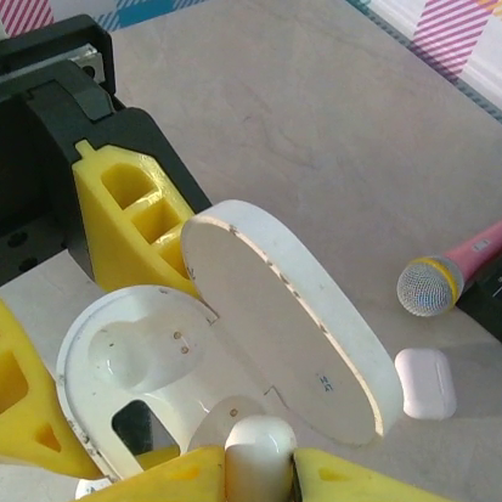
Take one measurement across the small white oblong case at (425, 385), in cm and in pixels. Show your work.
Physical size ≈ 5.8 cm
Edges: (419, 347), (432, 419)
Apparent size = √((432 − 419)² + (419 − 347)²) = 73 px
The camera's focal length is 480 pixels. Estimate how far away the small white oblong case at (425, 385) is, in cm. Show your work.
Depth = focal length × physical size ÷ apparent size = 480 × 5.8 ÷ 73 = 38.1 cm
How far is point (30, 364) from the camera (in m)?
0.099
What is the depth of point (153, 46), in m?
0.599
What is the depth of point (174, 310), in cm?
10.9
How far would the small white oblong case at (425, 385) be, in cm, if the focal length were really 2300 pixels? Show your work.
Depth = focal length × physical size ÷ apparent size = 2300 × 5.8 ÷ 73 = 182.7 cm
